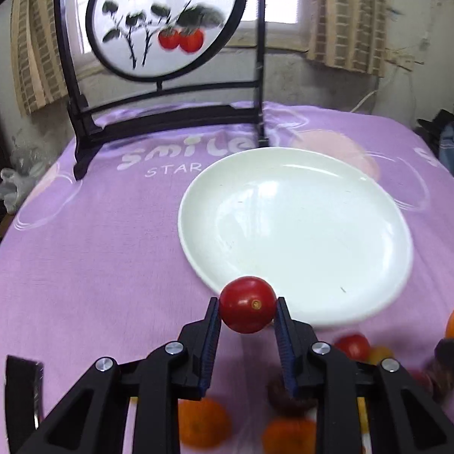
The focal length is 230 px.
Would the red tomato at (x=246, y=305) go between two walls 5 centimetres apart? Reply YES or NO. YES.
Report the depth value at the small orange fruit at (x=204, y=424). In centimeters, please. 12.0 centimetres.
Which is nearer in depth, the red tomato at (x=246, y=305) or the white dish at (x=299, y=219)? The red tomato.
Based on this photo, what's the distance between the small orange fruit at (x=204, y=424) and the white dish at (x=299, y=219) (centimeters)? 22.7 centimetres.
